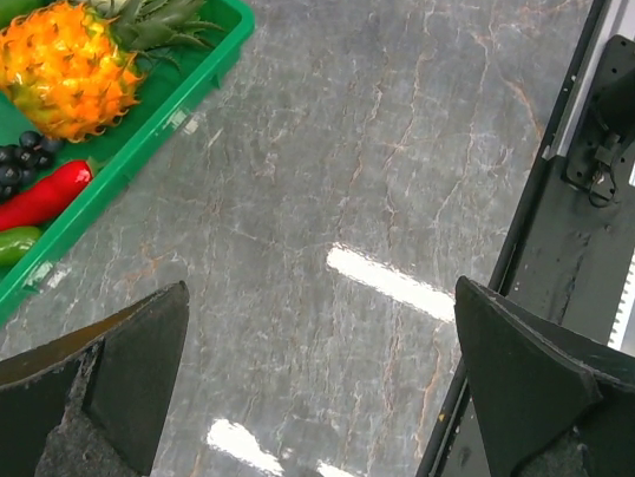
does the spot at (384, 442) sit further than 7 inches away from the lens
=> yes
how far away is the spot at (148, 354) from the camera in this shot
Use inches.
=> approximately 4.6 inches
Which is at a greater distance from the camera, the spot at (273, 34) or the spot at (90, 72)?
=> the spot at (273, 34)
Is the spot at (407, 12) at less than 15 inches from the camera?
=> no
